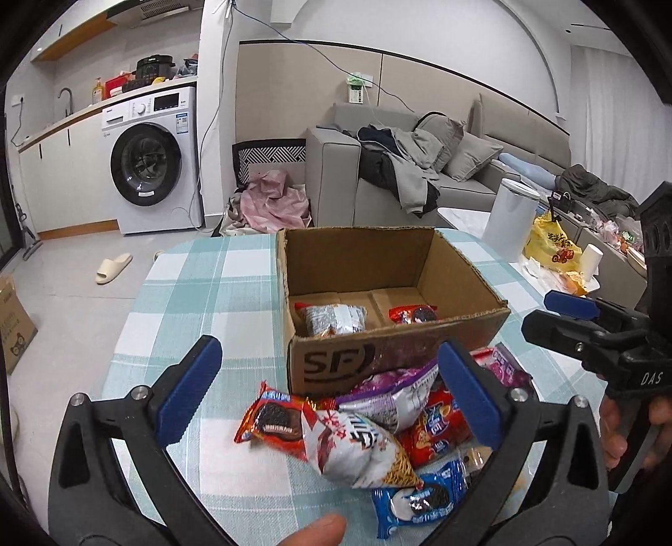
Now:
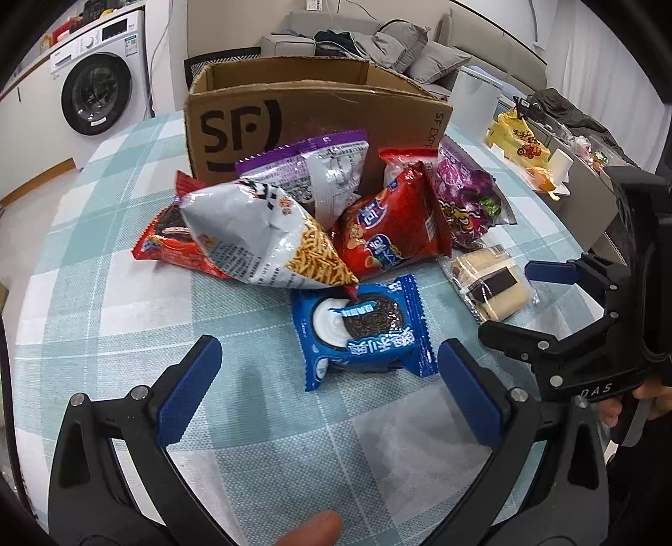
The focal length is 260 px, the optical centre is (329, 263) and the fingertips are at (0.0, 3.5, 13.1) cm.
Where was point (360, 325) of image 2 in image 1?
[421, 505]
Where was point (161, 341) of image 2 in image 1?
[265, 506]
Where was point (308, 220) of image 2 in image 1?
[397, 454]
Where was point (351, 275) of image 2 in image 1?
[419, 476]
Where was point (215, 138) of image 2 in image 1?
[315, 366]
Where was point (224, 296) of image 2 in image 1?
[317, 478]
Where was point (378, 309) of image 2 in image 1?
[433, 493]
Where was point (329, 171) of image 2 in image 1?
[410, 401]
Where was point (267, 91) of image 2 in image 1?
[367, 339]
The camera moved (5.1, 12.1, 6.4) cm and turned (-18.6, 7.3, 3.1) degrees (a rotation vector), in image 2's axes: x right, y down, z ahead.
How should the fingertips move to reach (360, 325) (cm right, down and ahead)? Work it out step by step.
Match in image 1: (421, 505)
Lens distortion: too large to triangulate
Depth by eye ≈ 15.5 cm
Right of the camera = (x - centre x) * depth / focal length = (360 - 329) * 15.5 / 260 = 1.8 cm
Down from the camera = (y - centre y) * depth / focal length = (325 - 263) * 15.5 / 260 = 3.7 cm
Offset = (right, down, depth) - fingertips = (1.8, 3.7, 15.5) - (0.0, 3.5, 13.1) = (1.8, 0.2, 2.4) cm
Between the fingers? no
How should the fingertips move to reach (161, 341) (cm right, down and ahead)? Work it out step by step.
Match in image 1: (265, 506)
Lens distortion: too large to triangulate
Depth by eye ≈ 15.9 cm
Right of the camera ≈ -12.6 cm
Down from the camera ≈ 5.8 cm
Offset = (right, down, depth) - fingertips = (-12.6, 5.8, 15.9) - (0.0, 3.5, 13.1) = (-12.6, 2.3, 2.8) cm
Between the fingers? no
